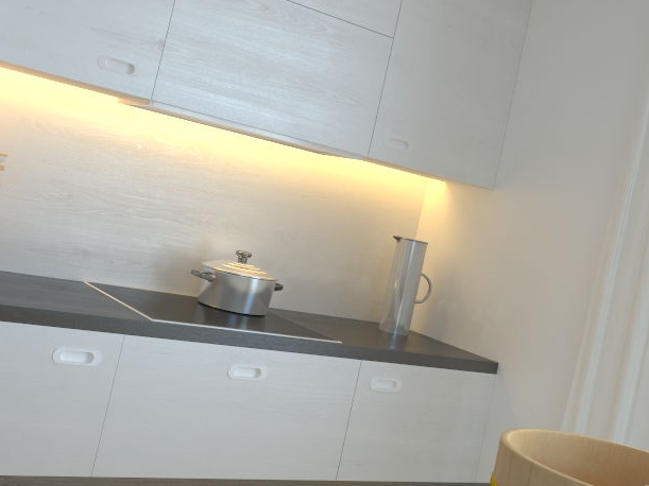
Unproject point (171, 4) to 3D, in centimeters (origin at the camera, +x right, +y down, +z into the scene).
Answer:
(-45, -70, 270)

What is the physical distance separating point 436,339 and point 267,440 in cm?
100

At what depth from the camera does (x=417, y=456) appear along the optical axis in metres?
3.22

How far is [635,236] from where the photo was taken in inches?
113

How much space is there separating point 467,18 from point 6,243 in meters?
1.74

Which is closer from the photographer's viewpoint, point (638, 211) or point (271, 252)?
point (638, 211)

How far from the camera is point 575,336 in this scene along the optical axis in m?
3.10

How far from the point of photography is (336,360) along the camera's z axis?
298 cm

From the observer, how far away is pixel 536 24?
344cm

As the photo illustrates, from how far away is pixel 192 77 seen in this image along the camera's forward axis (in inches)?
109

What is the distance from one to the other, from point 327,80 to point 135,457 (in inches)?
50.4

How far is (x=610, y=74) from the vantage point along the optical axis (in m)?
3.12

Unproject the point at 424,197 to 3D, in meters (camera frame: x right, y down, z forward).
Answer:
(0.41, -0.18, 3.83)

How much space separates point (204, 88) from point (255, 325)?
744 mm

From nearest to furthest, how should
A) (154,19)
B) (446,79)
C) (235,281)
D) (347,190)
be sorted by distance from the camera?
(154,19) < (235,281) < (446,79) < (347,190)

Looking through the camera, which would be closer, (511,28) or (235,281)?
(235,281)

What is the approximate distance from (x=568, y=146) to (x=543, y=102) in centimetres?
22

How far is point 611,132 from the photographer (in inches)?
122

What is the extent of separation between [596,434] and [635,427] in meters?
0.15

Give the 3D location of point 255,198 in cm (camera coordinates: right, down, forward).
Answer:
(-25, -16, 341)

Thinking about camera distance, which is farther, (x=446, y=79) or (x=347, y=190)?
(x=347, y=190)

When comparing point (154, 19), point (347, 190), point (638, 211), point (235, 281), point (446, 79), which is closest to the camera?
point (154, 19)

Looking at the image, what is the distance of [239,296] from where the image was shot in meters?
3.11
